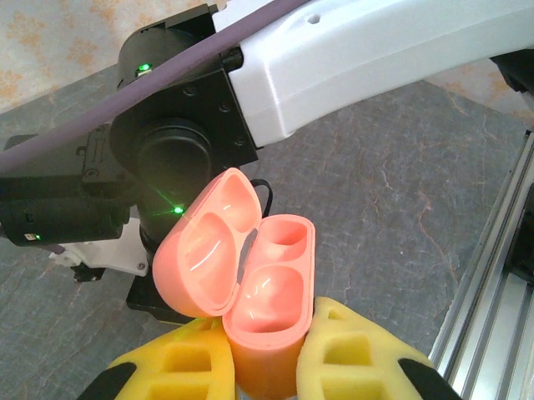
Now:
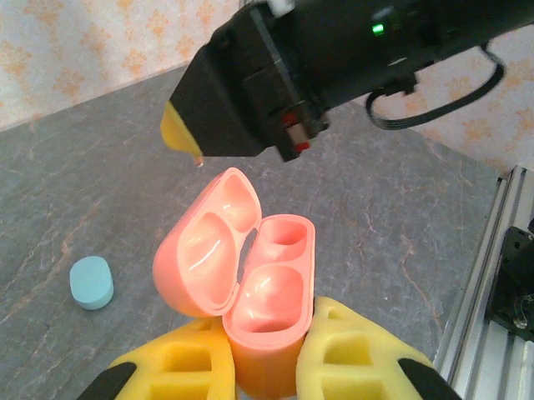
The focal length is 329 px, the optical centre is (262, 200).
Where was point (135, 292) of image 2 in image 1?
hidden
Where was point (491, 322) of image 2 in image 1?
[510, 274]
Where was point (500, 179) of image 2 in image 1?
[528, 132]
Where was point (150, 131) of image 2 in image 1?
hidden
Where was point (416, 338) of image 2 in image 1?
[431, 290]
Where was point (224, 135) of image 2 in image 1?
moved
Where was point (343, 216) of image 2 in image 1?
[359, 174]
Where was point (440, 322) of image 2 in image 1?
[456, 274]
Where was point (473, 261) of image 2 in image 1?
[494, 215]
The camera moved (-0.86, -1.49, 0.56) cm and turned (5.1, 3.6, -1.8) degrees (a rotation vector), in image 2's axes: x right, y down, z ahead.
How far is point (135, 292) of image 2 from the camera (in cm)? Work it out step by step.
Same point in image 1: hidden, so can't triangulate
Depth ≈ 37.9 cm
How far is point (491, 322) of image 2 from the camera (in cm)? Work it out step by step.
Same point in image 1: (510, 274)
Lens distortion: small
Without the rotation = (510, 274) rotated by (-5.1, -3.6, 1.8) degrees = (482, 309)
Disparity in y = 309 − 322 = -13 px
Pixels from centre = 309 − 200 = 109 px
Depth = (focal length × move down − pixels from centre × move ahead) ÷ disparity = (329 × (-1.49) − 109 × 0.56) ÷ (-13) = (-490.21 − 61.04) ÷ (-13) = -551.25 ÷ (-13) = 42.4 cm
